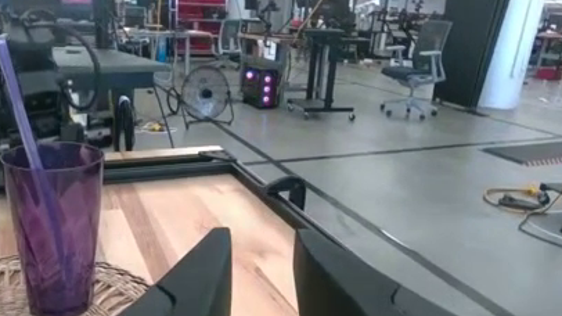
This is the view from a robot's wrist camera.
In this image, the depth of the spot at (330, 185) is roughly 329 centimeters.
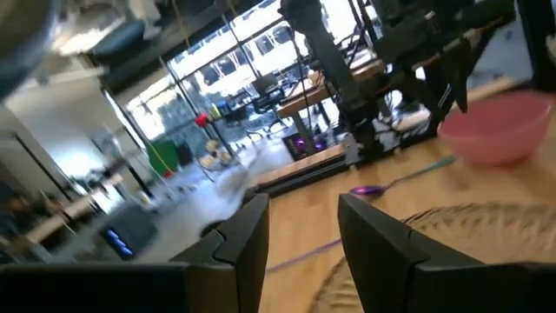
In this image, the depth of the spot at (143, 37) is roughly 468 centimeters.
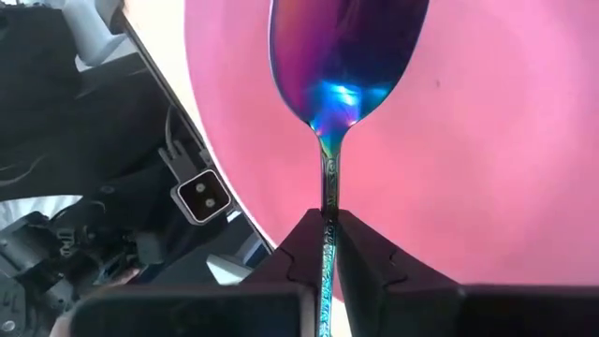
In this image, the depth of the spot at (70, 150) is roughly 60 centimeters.
